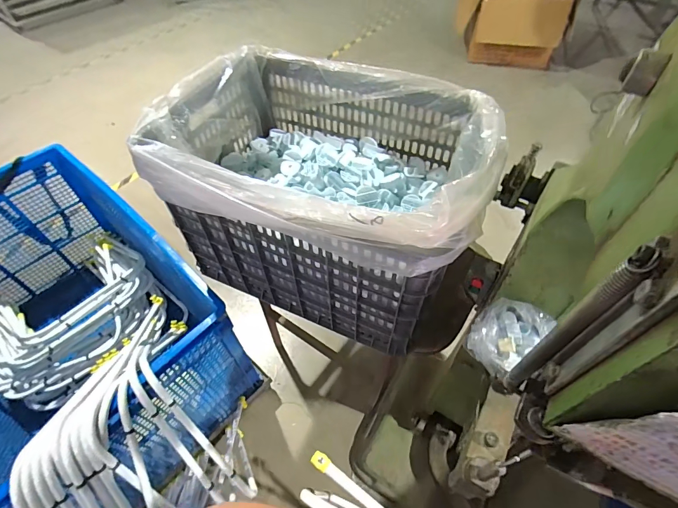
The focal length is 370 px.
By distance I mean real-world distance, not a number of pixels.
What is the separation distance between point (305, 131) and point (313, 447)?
1.155 metres

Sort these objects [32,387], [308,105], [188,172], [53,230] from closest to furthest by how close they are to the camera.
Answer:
1. [188,172]
2. [308,105]
3. [32,387]
4. [53,230]

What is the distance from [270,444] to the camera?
4.566ft

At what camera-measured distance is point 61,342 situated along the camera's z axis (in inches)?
49.88

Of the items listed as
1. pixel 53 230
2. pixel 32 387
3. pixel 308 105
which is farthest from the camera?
pixel 53 230

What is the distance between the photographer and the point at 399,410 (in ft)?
4.276

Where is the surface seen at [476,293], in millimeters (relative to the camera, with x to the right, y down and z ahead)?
(262, 74, 698)

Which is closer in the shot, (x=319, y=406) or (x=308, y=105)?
(x=308, y=105)

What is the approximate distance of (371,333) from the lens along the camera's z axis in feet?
2.682

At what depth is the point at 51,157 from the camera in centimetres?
136.3

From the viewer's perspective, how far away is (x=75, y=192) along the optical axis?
5.051 ft

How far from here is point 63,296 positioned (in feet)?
5.503

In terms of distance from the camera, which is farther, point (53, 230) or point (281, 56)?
point (53, 230)

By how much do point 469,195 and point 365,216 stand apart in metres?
0.152

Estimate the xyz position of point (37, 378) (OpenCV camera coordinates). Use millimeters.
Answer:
(-1023, 424, 1244)

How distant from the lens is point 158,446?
3.787 feet

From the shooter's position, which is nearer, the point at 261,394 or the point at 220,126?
the point at 220,126

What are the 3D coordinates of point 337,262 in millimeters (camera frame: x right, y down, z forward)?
(-3, 15, 636)

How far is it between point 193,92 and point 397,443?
1224 millimetres

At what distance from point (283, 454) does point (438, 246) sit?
1.204 metres

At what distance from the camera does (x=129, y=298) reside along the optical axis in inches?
55.94

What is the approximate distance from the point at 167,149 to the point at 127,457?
64.9 centimetres

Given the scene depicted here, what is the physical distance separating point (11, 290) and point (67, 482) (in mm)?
1194
